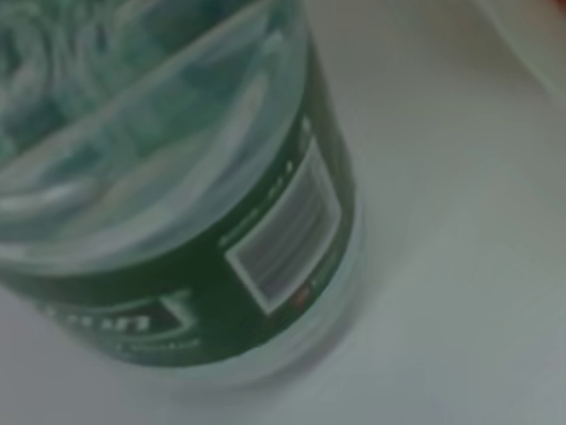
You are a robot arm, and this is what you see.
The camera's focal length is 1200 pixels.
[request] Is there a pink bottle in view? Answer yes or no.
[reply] No.
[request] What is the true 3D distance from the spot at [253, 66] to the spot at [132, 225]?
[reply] Approximately 2.4 cm.
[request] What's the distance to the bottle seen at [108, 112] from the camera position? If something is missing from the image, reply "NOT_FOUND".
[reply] Approximately 12.8 cm.
